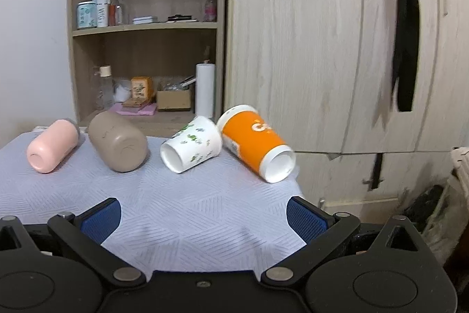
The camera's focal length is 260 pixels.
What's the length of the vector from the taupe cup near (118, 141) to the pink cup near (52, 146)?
approximately 0.123 m

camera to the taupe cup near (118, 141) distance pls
approximately 0.363 m

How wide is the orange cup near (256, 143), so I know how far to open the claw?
approximately 0.072 m

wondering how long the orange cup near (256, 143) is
approximately 0.153 m

